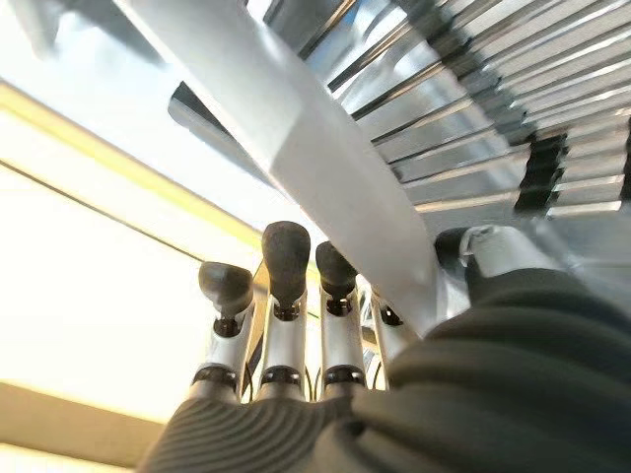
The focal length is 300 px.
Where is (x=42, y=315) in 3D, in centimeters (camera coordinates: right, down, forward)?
(-29.0, 8.3, 33.0)

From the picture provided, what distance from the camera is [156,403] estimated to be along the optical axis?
387mm

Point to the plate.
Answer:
(297, 138)

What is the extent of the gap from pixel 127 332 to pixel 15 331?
0.104 m

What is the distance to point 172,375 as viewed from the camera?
0.398m

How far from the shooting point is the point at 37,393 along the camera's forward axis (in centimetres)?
32.8

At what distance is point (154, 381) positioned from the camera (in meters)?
0.388

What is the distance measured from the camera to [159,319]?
389 millimetres

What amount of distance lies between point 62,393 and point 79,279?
0.129 m

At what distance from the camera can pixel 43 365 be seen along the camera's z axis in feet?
1.086

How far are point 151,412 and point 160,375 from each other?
1.75 inches

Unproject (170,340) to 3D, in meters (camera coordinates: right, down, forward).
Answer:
(-0.182, 0.132, 0.396)

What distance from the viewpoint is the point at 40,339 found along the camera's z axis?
0.330 m

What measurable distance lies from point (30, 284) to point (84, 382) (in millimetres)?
127

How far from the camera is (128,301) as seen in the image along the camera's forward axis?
371mm
